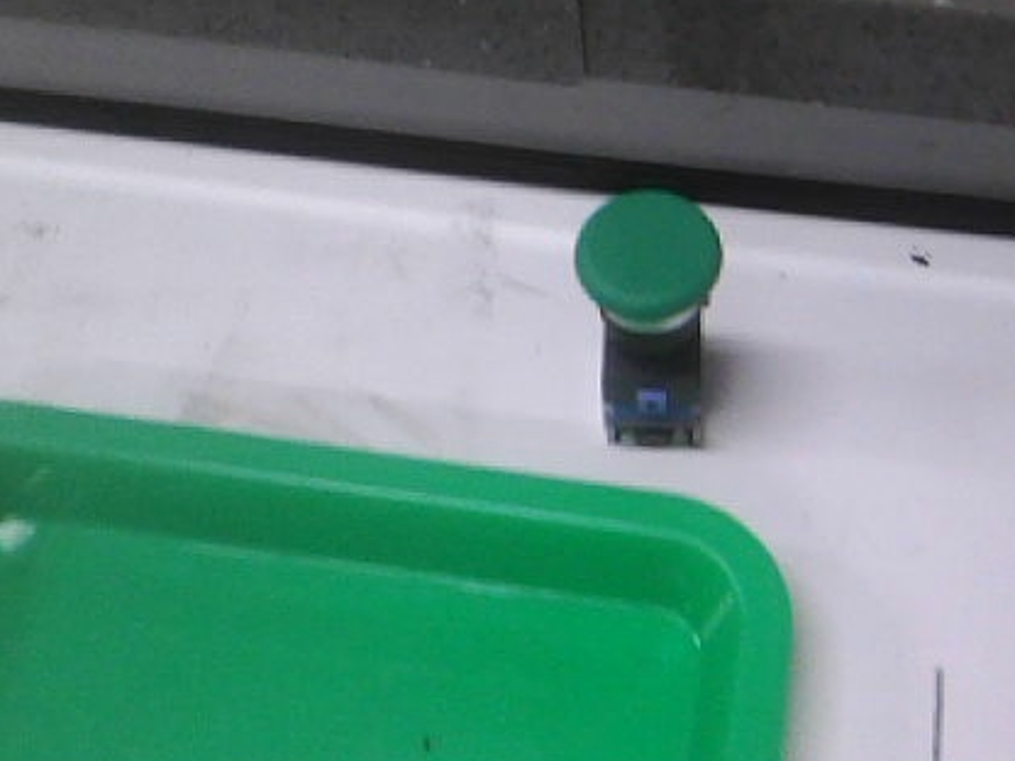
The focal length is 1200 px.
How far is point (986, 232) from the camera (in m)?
0.402
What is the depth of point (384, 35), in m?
0.347
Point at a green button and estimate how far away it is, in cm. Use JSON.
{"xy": [647, 252], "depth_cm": 30.6}
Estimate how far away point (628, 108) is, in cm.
37.6
